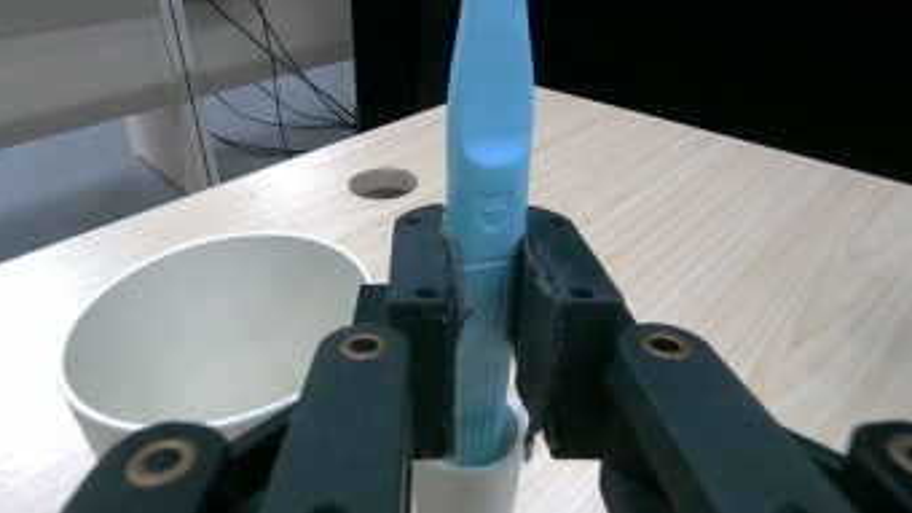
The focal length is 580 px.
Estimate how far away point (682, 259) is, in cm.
32.9
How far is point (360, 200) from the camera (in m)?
0.40
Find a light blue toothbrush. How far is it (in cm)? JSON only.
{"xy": [486, 119], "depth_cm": 7.1}
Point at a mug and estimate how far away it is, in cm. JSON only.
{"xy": [197, 334], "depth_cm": 17.8}
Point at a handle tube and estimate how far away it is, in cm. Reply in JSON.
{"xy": [468, 487], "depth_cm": 9.0}
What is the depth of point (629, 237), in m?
0.35
